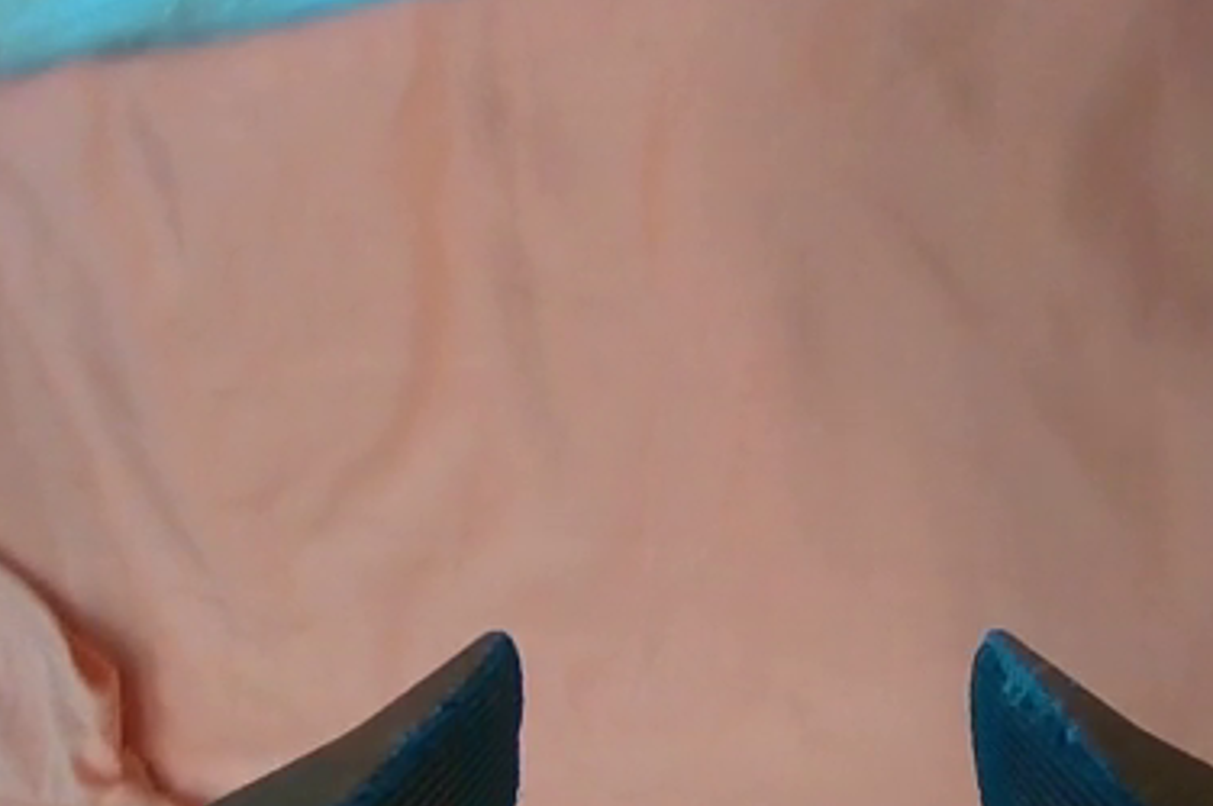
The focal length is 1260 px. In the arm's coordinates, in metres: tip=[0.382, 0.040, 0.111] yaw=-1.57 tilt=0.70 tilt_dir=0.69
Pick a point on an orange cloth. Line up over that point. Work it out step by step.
Orange cloth: pixel (746, 324)
Spot straight below the gripper: (1000, 448)
Error right in the picture ≈ -0.052 m
Error up in the picture ≈ 0.018 m
Picture right, in the arm's axes = (cos(yaw), sin(yaw)) = (cos(-1.57), sin(-1.57)) = (0.001, -1.000)
Picture up, in the arm's axes = (-sin(yaw), cos(yaw)) = (1.000, 0.001)
Move = error right × picture right + error up × picture up = -0.052 × (0.001, -1.000) + 0.018 × (1.000, 0.001) = (0.018, 0.052) m
Target = tip + move = (0.382, 0.040) + (0.018, 0.052) = (0.400, 0.092) m
Length of the move = √(0.018² + 0.052²) = 0.055 m
Lined up before the move (within 0.02 m)? 0.055 ≥ 0.02, so no
